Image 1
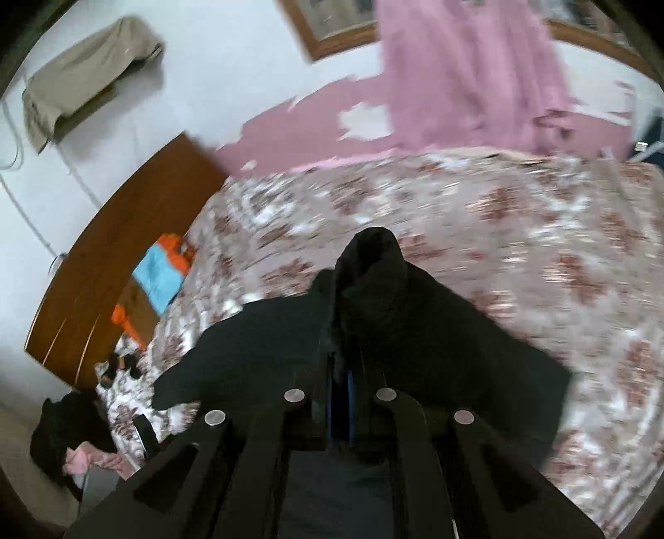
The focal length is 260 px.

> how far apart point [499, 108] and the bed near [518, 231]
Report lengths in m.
0.421
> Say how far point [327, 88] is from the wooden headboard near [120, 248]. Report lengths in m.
1.112
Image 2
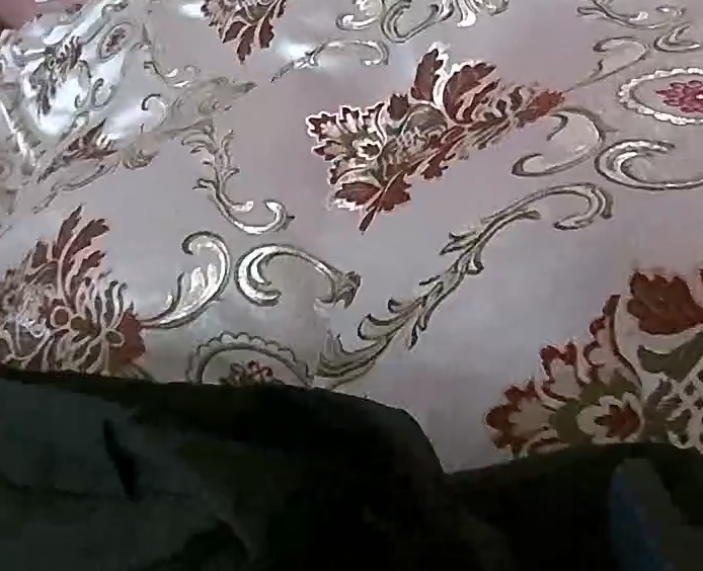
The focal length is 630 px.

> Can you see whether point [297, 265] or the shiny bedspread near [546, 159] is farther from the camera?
point [297, 265]
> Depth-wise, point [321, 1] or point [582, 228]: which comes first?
point [582, 228]
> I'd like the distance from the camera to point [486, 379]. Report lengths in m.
0.216
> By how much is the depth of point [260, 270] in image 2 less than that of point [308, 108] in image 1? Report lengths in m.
0.464
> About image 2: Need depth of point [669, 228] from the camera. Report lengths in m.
0.198
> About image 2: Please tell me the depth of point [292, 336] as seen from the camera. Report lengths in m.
0.350
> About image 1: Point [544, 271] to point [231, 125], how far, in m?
1.326
